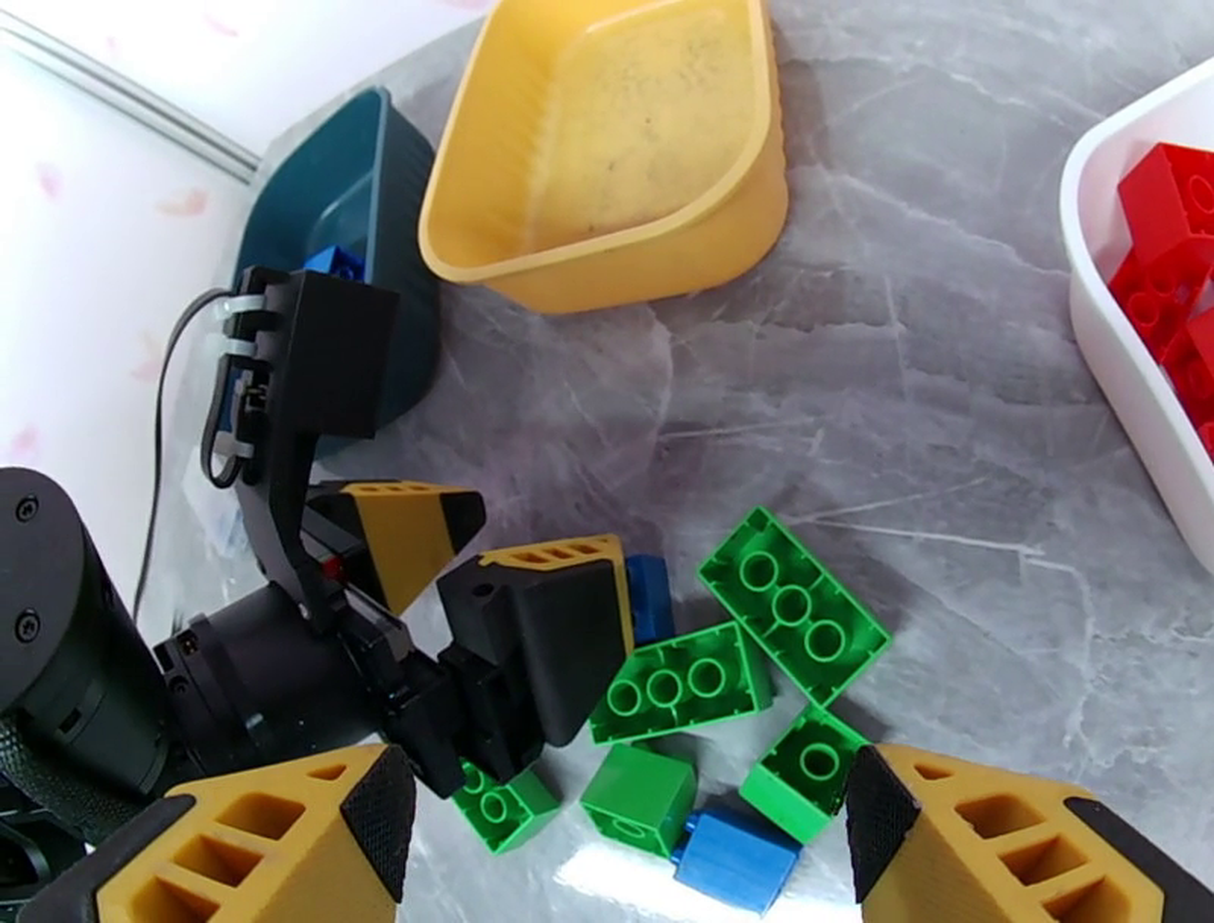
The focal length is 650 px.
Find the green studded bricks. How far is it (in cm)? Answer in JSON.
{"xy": [792, 604], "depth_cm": 20.0}
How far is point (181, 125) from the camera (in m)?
0.527
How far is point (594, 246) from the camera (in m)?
0.211
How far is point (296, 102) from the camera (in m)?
0.541
